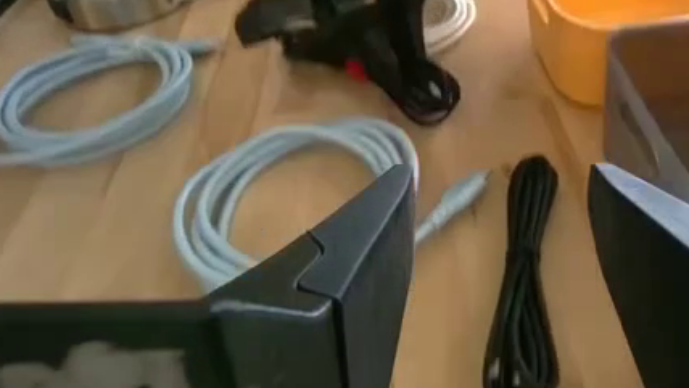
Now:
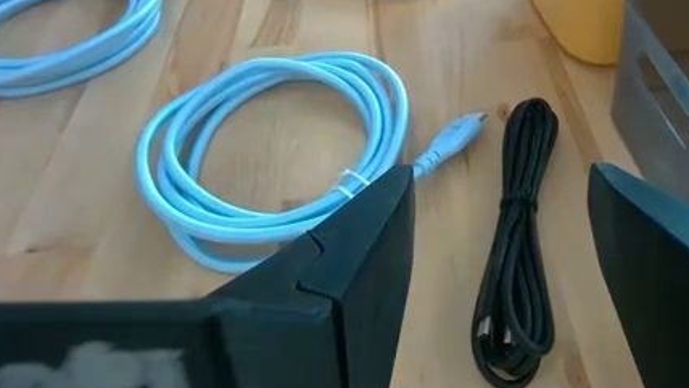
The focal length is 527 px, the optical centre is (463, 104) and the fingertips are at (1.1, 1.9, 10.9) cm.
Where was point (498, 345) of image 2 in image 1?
[507, 386]
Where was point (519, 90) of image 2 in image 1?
[521, 148]
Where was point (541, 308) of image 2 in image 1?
[546, 351]
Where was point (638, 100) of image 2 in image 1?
[623, 144]
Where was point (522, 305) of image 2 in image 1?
[528, 347]
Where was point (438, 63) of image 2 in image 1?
[446, 125]
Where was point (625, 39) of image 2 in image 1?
[609, 87]
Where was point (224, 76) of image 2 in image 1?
[249, 143]
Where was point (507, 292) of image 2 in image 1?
[514, 336]
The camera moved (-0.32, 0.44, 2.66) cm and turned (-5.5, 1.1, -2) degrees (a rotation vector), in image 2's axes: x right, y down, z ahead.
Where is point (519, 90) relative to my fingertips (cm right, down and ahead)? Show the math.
In image 1: (521, 148)
Lens distortion: small
Without the rotation = (521, 148) rotated by (5.5, -1.1, 2) degrees = (510, 99)
Shift in x = 510 − 519 = -9 px, too small to triangulate
Estimated depth ≈ 33.1 cm
Right of the camera = (x − centre x) × depth ÷ focal length = (519 − 463) × 33.1 ÷ 527 = 3.5 cm
Down from the camera = (y − centre y) × depth ÷ focal length = (90 − 104) × 33.1 ÷ 527 = -0.9 cm
Offset = (right, down, depth) − fingertips = (3.5, -0.9, 33.1) − (1.1, 1.9, 10.9) = (2.4, -2.8, 22.2) cm
Between the fingers? no
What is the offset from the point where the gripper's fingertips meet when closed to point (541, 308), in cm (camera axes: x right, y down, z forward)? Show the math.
In image 1: (546, 351)
Lens distortion: small
Without the rotation = (546, 351) rotated by (5.5, -1.1, 2) degrees = (525, 294)
Shift in x = 525 − 541 = -16 px
Pixels from centre = 525 − 463 = 62 px
Depth = (focal length × move right − pixels from centre × move ahead) ÷ shift = (527 × (-0.32) − 62 × 2.66) ÷ (-16) = (-168.64 − 164.92) ÷ (-16) = -333.56 ÷ (-16) = 20.8 cm
Right of the camera = (x − centre x) × depth ÷ focal length = (541 − 463) × 20.8 ÷ 527 = 3.1 cm
Down from the camera = (y − centre y) × depth ÷ focal length = (308 − 104) × 20.8 ÷ 527 = 8.1 cm
Offset = (right, down, depth) − fingertips = (3.1, 8.1, 20.8) − (1.1, 1.9, 10.9) = (2.0, 6.2, 9.9) cm
Between the fingers? no
